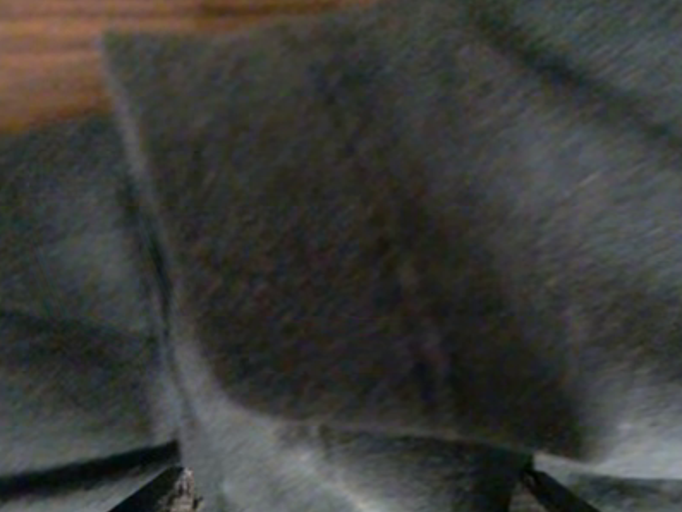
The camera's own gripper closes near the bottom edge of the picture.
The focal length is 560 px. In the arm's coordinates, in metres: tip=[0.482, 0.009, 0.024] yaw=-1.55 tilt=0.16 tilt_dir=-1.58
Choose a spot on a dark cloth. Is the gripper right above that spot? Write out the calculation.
Dark cloth: pixel (487, 227)
Spot straight below the gripper: (347, 469)
Offset right in the picture ≈ 0.025 m
Offset up in the picture ≈ 0.042 m
Picture right, in the arm's axes = (cos(yaw), sin(yaw)) = (cos(-1.55), sin(-1.55)) = (0.021, -1.000)
Picture up, in the arm's axes = (-sin(yaw), cos(yaw)) = (1.000, 0.021)
Move = offset right · picture right + offset up · picture up = 0.025 · (0.021, -1.000) + 0.042 · (1.000, 0.021) = (0.043, -0.024) m
Goal = tip + move = (0.482, 0.009) + (0.043, -0.024) = (0.525, -0.015) m
Length of the move = √(0.043² + (-0.024)²) = 0.049 m
Lined up (within 0.02 m)? 0.049 ≥ 0.02, so no
